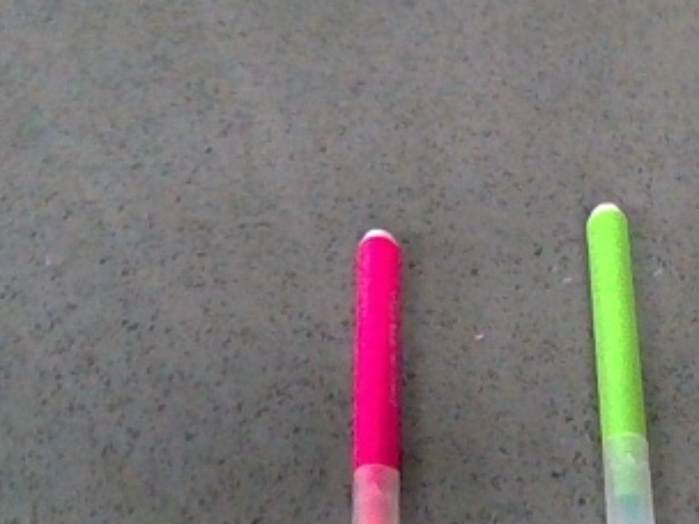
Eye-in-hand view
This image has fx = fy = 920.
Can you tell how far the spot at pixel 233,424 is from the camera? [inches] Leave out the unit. 13.0
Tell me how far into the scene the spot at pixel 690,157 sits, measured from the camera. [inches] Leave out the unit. 14.4
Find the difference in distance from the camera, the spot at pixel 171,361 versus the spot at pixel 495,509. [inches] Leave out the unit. 2.3
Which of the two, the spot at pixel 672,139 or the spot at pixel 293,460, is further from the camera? spot at pixel 672,139
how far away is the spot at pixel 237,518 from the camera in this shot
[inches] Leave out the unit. 12.2
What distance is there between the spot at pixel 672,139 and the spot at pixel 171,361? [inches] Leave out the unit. 8.6
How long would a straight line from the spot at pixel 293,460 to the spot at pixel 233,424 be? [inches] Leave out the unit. 1.1
